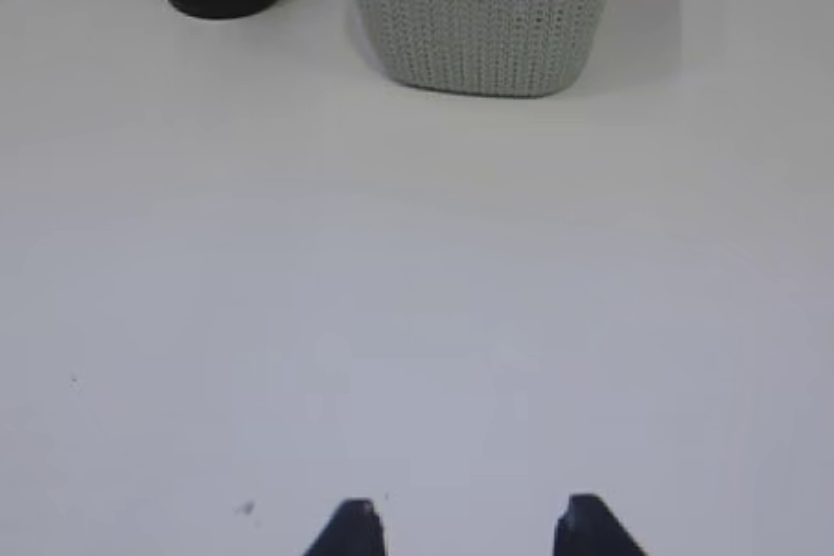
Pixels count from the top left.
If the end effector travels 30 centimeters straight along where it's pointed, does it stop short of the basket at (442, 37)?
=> Yes
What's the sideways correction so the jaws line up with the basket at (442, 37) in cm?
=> 0.4 left
